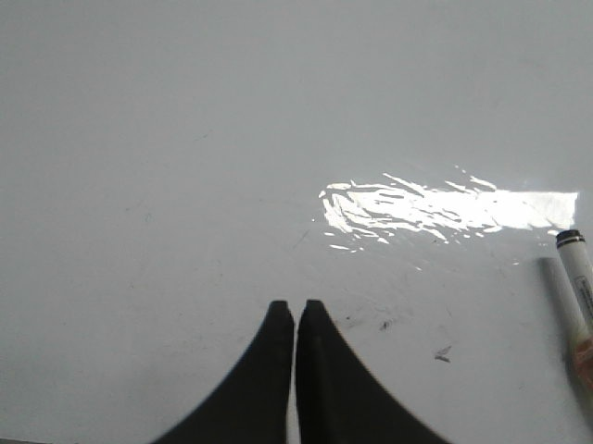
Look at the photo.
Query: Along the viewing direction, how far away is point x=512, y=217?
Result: 0.293 m
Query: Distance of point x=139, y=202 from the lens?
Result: 0.291 m
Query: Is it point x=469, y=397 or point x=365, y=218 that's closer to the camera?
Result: point x=469, y=397
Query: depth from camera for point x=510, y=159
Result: 0.315 m
